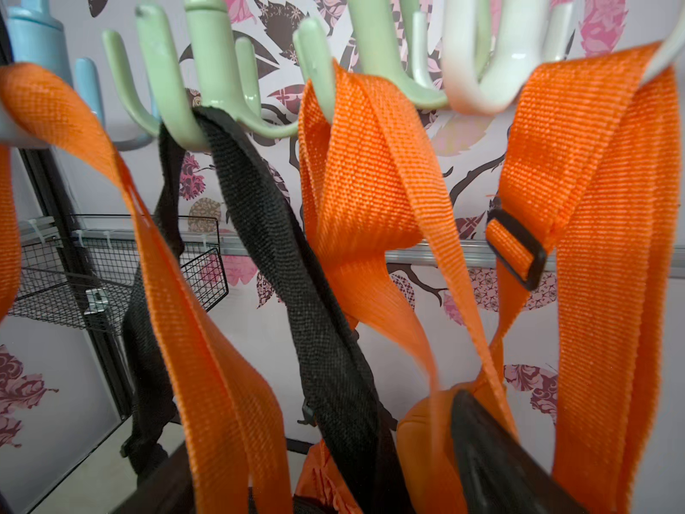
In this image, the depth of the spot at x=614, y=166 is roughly 3.4 in.
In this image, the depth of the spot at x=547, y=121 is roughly 3.6 in.
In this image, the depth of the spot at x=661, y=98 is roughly 3.0 in.
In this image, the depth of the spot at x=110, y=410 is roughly 29.4 in.
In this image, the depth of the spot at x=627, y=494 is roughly 3.5 in.
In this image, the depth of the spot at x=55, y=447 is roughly 25.0 in.
